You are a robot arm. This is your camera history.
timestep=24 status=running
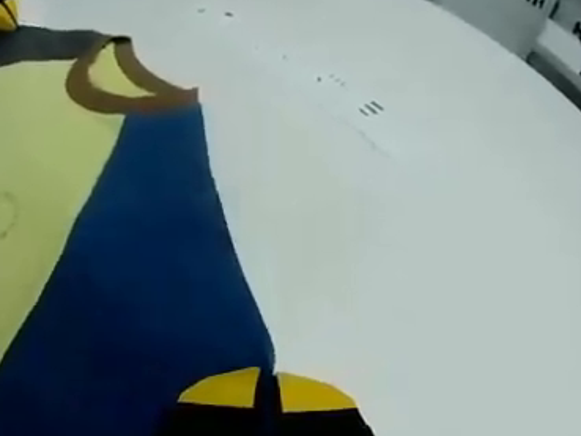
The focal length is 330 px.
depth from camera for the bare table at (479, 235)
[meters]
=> About 0.189 m
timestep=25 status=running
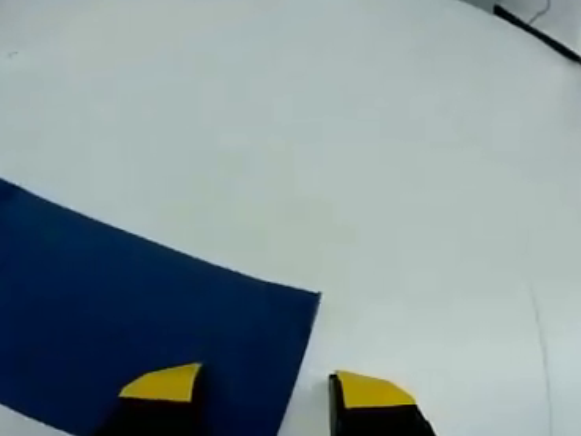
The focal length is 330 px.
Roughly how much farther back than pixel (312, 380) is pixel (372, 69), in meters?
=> About 0.160 m
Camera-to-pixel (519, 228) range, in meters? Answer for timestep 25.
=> About 0.197 m
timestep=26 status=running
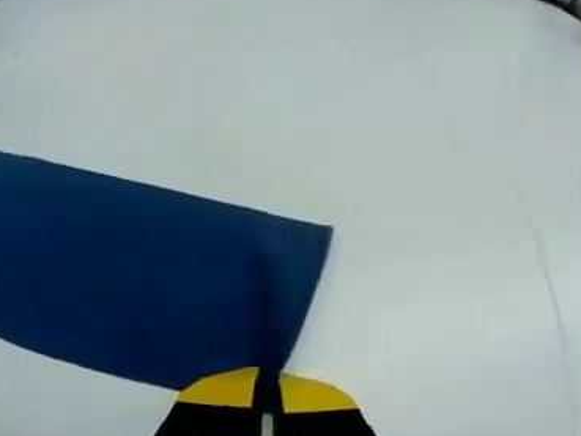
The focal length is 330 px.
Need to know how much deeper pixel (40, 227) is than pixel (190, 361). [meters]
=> About 0.023 m
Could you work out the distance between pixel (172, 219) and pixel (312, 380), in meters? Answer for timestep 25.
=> About 0.103 m
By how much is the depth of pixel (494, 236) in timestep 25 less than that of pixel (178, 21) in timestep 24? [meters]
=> 0.101 m
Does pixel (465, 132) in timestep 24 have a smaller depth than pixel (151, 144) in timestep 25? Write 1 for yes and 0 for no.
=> 0
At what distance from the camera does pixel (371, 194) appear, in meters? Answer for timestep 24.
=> About 0.188 m
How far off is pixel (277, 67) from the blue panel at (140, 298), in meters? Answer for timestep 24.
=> About 0.212 m
